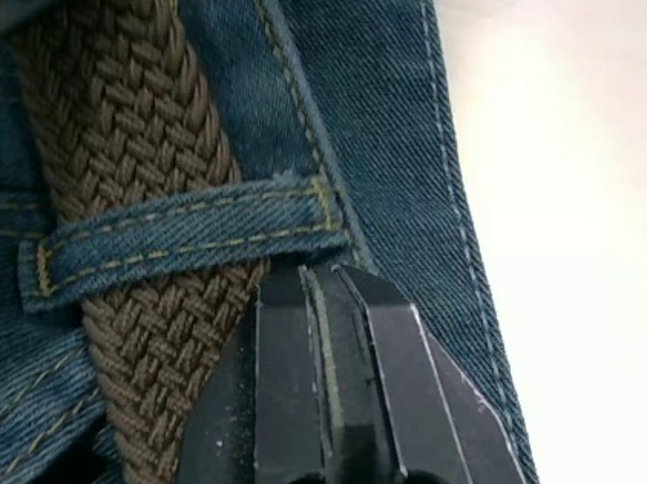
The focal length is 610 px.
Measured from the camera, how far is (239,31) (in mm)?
108

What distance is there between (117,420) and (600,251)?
0.356ft

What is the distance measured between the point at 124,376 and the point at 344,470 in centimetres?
3.8

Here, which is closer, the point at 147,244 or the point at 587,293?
the point at 147,244

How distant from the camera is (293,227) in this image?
0.095 m

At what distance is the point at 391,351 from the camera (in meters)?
0.066

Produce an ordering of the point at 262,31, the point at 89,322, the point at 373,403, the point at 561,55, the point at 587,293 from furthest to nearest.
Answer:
the point at 561,55, the point at 587,293, the point at 262,31, the point at 89,322, the point at 373,403

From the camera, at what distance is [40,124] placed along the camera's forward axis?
0.095m

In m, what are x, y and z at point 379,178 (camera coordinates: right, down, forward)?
(0.010, -0.012, 0.115)

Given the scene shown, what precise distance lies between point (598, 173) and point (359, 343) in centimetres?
10.5

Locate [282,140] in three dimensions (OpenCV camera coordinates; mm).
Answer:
(-7, -17, 103)

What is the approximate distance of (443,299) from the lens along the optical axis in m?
0.108

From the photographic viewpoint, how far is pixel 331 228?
0.319ft

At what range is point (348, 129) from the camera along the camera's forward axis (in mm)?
118

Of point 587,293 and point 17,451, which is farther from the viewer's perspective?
point 587,293

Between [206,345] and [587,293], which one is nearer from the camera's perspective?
[206,345]

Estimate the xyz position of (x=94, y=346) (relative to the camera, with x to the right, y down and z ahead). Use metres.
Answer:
(-0.033, 0.015, 0.085)

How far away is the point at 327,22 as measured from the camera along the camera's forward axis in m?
0.124

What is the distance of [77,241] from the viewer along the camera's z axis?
89mm

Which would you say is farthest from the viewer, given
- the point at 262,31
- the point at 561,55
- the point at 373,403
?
the point at 561,55

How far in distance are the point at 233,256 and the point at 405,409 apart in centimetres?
4.0

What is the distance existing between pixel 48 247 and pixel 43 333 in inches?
0.52
